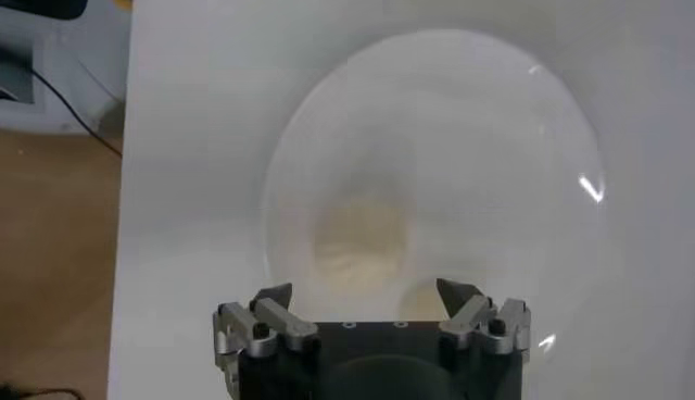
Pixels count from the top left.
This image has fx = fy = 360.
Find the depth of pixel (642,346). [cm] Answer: 39.6 centimeters
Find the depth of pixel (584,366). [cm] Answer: 38.1 centimeters
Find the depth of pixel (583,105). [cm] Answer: 35.2 centimeters
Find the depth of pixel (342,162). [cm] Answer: 30.2 centimeters
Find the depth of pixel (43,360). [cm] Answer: 98.3 centimeters
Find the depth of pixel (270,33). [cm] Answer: 28.8 centimeters
